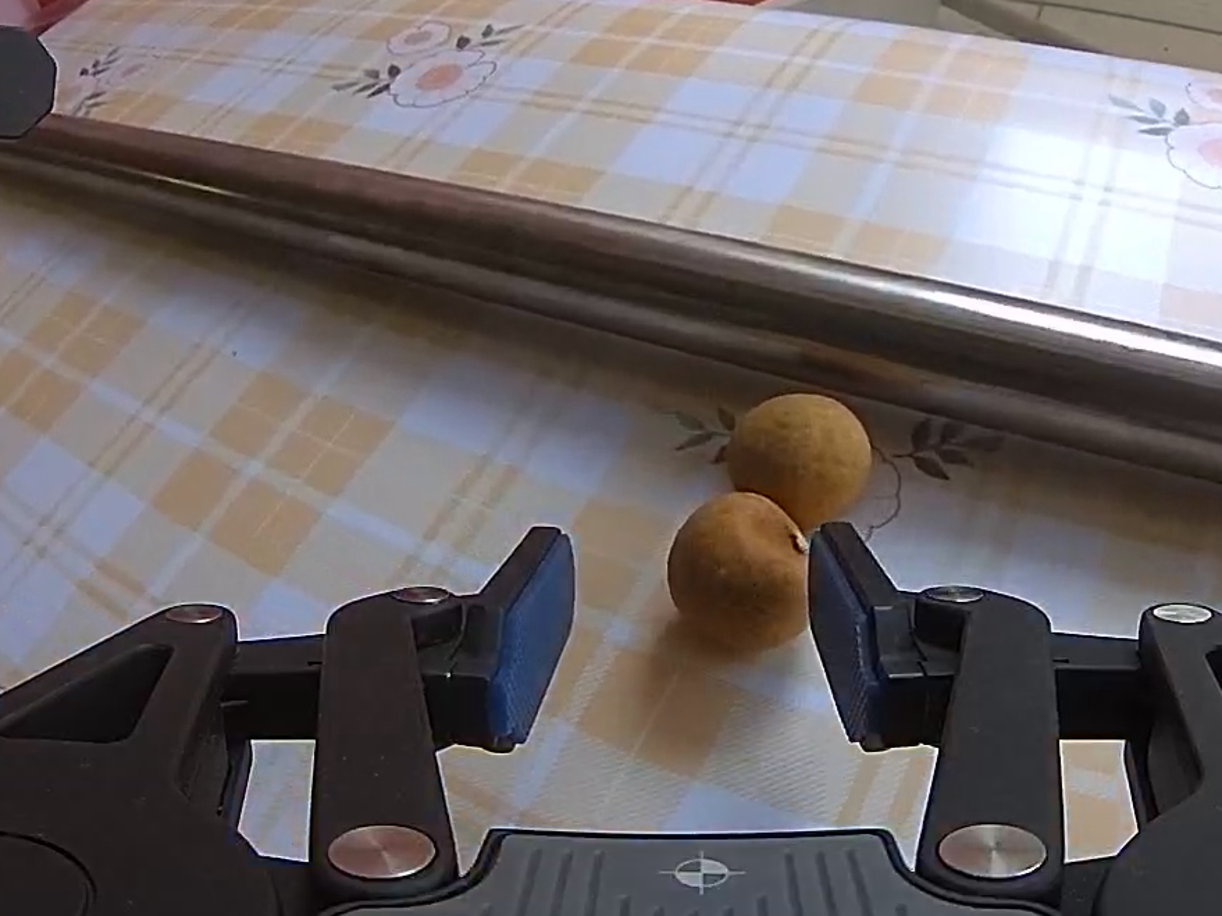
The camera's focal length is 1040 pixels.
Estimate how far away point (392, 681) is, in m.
0.078
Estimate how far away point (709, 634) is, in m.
0.185
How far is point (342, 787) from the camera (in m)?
0.064
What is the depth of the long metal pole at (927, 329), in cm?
21.5
